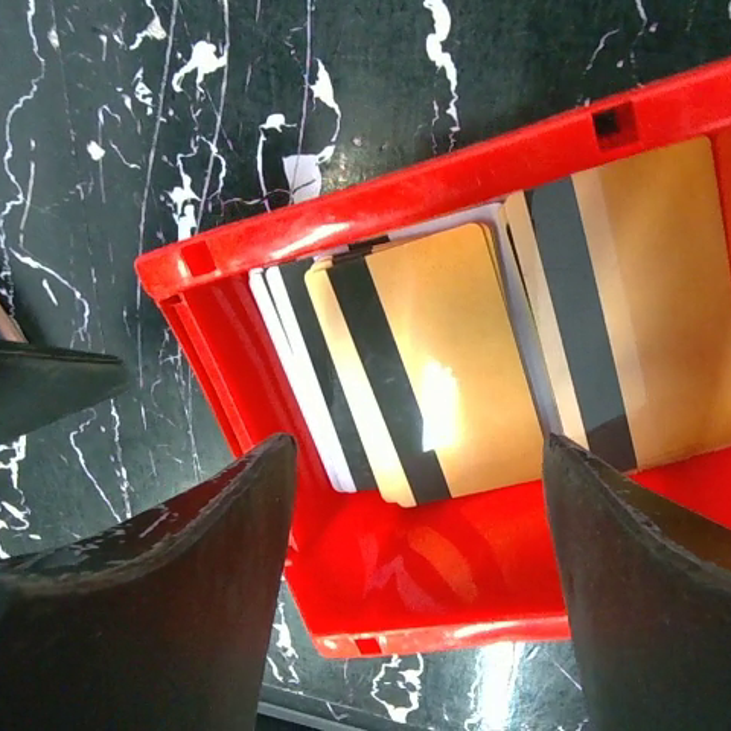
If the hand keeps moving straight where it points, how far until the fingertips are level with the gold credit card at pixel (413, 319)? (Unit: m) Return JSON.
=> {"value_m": 0.047}
